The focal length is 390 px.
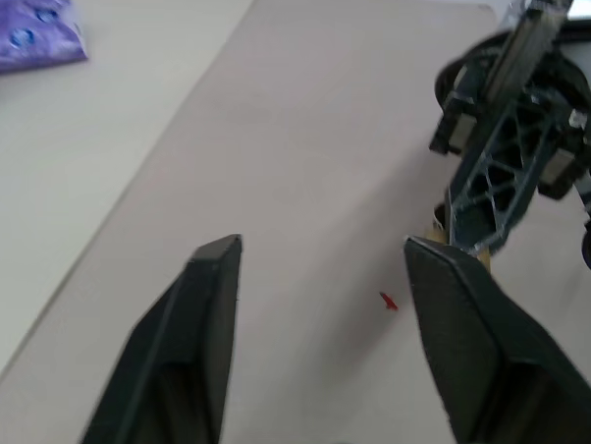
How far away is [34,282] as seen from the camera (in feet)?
0.838

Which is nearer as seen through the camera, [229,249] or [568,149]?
[229,249]

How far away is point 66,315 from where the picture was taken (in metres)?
0.241

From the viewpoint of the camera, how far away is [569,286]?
11.17 inches

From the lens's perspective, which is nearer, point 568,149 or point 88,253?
point 568,149

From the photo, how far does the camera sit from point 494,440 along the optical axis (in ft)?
0.227

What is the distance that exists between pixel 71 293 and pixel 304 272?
0.517 feet

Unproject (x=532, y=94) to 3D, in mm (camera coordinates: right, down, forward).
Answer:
(88, -47, 144)

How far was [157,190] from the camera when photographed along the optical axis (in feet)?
1.058

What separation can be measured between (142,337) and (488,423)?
0.207ft

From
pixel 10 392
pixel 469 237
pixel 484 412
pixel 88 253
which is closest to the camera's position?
pixel 484 412

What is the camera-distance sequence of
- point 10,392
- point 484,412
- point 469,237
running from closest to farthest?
point 484,412, point 469,237, point 10,392

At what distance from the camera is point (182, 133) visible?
370 millimetres

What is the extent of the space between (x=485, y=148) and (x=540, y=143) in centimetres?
1.9

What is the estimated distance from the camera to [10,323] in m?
0.235

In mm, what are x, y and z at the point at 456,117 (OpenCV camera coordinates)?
(63, -41, 153)

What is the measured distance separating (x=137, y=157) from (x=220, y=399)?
1.047 ft

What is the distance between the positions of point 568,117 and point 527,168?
0.079ft

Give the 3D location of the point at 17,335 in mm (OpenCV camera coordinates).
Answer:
(-171, 70, 230)

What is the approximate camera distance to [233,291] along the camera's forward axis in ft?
0.288

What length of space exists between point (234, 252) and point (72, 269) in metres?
0.224

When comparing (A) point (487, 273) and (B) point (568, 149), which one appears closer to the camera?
(A) point (487, 273)

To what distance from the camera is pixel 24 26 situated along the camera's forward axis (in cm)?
41.6
